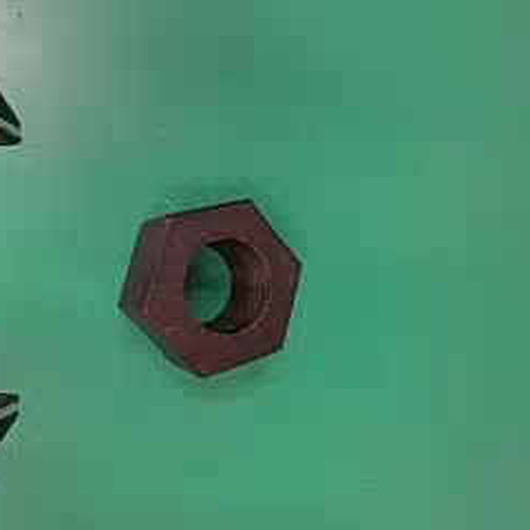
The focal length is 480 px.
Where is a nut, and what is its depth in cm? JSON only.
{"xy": [257, 221], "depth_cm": 26.0}
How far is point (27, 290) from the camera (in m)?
0.262
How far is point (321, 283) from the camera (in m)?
0.338
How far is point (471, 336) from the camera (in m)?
0.402
